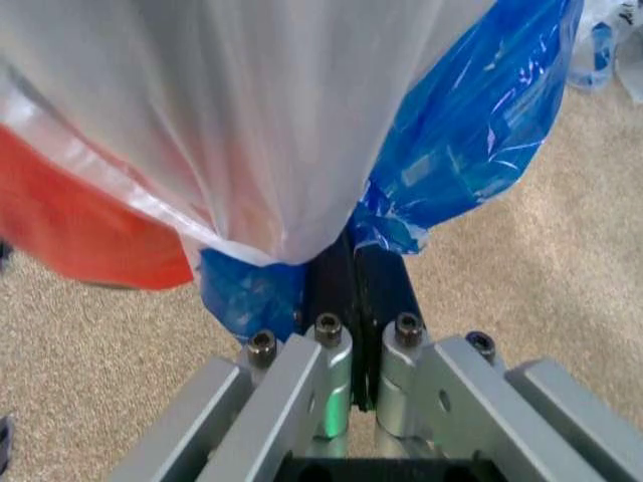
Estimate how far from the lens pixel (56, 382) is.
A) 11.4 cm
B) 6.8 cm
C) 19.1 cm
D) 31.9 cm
D)
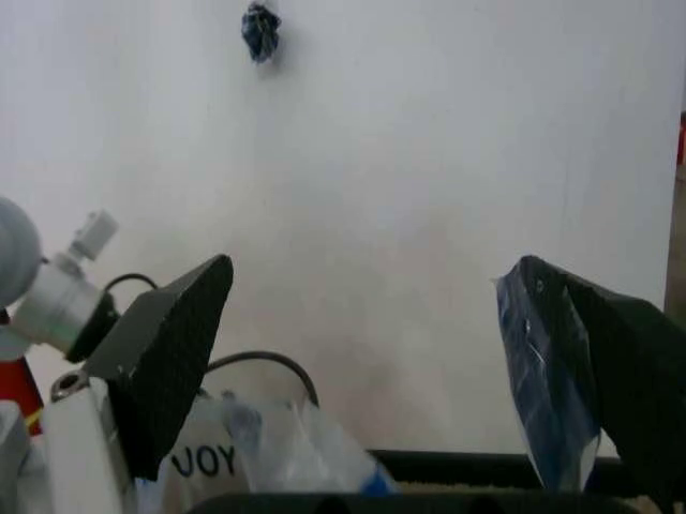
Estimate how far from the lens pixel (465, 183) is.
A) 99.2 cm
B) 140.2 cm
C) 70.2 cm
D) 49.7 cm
D)
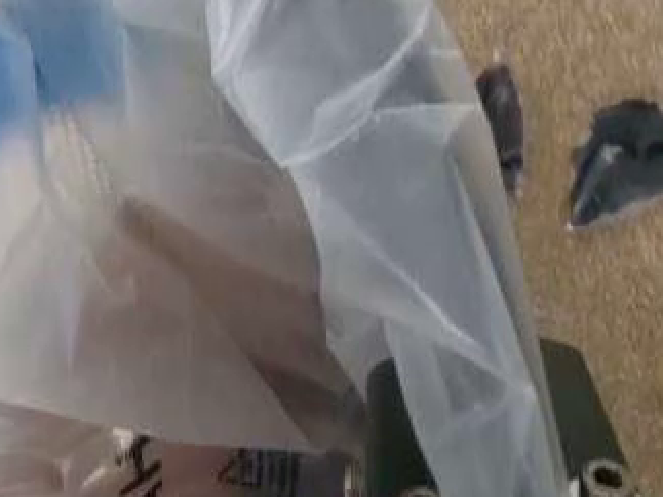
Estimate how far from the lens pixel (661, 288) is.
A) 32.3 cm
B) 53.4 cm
A)
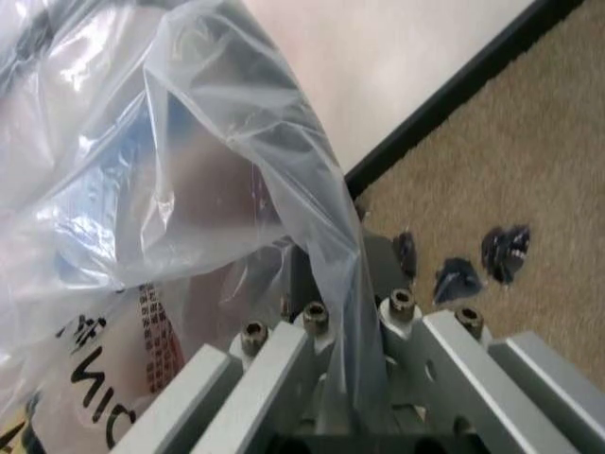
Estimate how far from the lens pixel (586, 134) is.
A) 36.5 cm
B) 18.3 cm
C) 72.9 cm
A)
